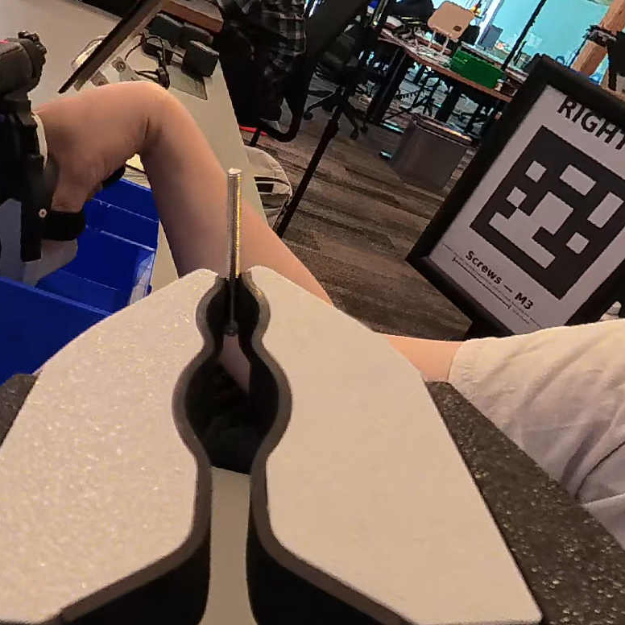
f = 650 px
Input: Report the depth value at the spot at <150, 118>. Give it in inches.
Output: ~17.4 inches.
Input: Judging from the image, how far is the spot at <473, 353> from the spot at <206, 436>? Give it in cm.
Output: ~19.6 centimetres.
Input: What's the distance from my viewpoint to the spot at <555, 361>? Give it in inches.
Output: ~16.7 inches.
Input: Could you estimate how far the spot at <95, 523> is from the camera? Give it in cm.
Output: ~7.1 centimetres.
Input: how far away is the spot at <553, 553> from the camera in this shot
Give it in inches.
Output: ~2.9 inches.
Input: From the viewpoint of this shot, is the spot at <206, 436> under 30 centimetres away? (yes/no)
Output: No.
